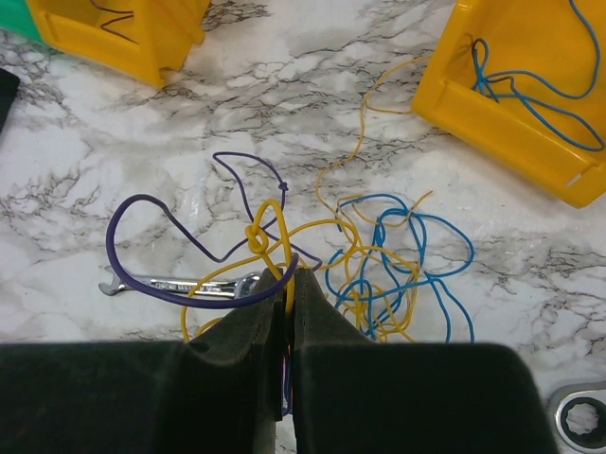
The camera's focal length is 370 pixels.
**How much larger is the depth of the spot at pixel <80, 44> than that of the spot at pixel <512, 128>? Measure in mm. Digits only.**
85

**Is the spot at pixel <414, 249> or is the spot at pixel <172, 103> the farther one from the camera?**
spot at pixel <172, 103>

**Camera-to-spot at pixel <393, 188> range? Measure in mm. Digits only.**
265

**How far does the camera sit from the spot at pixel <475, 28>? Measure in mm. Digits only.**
216

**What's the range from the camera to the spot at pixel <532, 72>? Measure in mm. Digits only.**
250

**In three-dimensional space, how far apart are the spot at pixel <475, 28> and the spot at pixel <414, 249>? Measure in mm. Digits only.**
140

